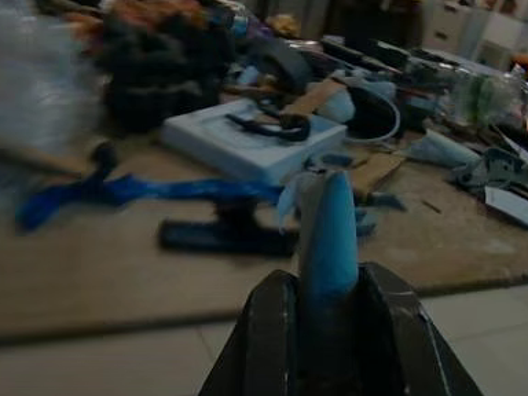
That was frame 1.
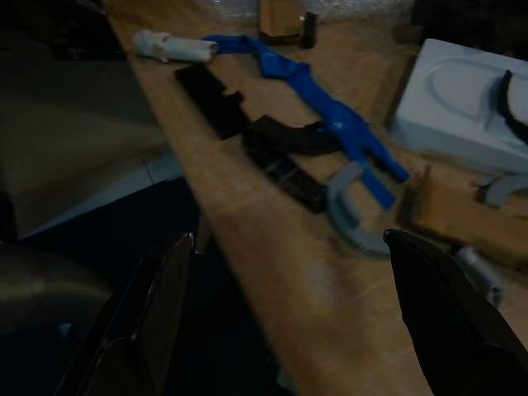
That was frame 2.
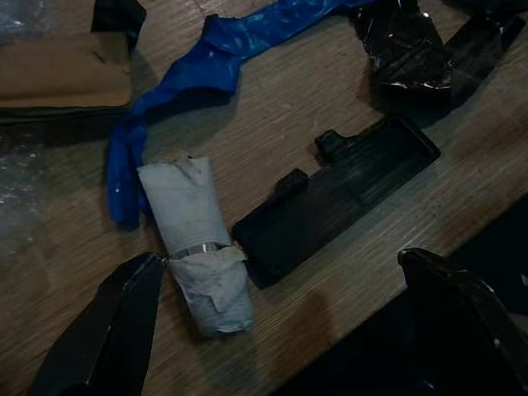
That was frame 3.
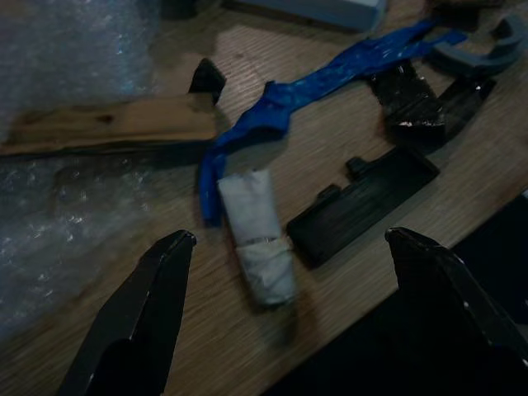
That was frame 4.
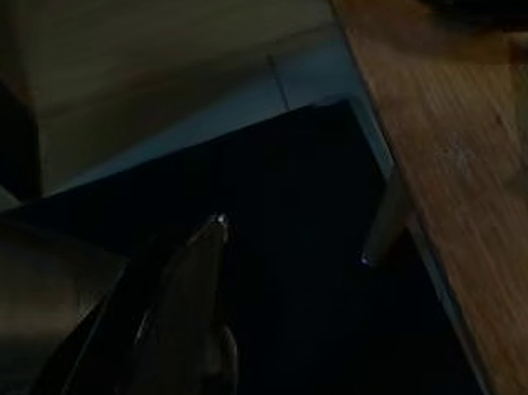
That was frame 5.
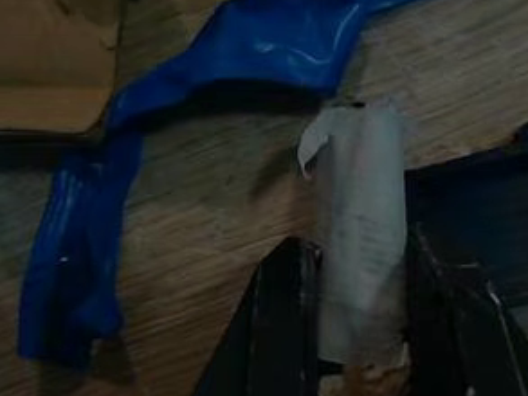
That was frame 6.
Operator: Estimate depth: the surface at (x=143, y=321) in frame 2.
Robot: 67 mm
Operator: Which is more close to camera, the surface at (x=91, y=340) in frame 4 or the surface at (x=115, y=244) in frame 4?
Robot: The surface at (x=91, y=340) in frame 4
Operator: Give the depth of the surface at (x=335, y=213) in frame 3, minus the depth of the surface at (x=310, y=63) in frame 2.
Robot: -172 mm
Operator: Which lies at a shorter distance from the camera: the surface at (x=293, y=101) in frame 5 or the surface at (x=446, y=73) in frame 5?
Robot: The surface at (x=446, y=73) in frame 5
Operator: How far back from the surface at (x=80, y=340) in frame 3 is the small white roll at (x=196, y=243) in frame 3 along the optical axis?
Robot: 66 mm
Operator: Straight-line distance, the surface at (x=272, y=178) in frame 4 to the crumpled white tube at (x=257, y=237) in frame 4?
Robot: 44 mm
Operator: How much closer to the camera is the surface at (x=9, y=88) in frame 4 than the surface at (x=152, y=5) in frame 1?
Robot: 492 mm
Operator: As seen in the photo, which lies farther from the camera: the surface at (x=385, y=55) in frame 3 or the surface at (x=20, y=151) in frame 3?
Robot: The surface at (x=385, y=55) in frame 3
